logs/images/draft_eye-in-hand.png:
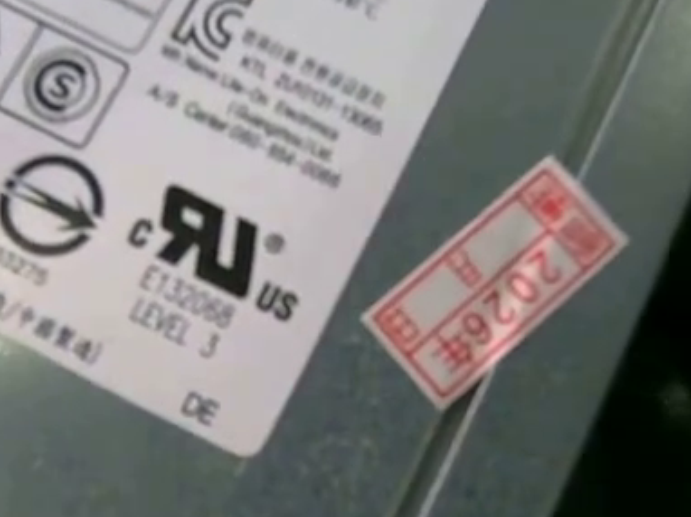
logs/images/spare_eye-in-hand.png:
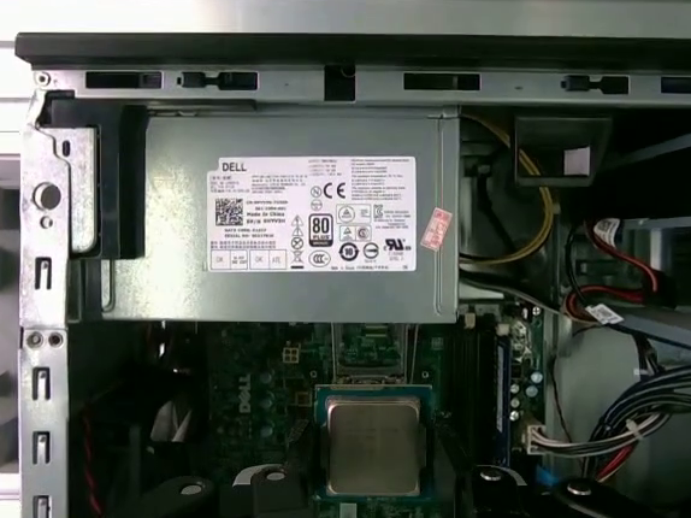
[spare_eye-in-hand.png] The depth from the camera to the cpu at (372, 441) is 151 millimetres.
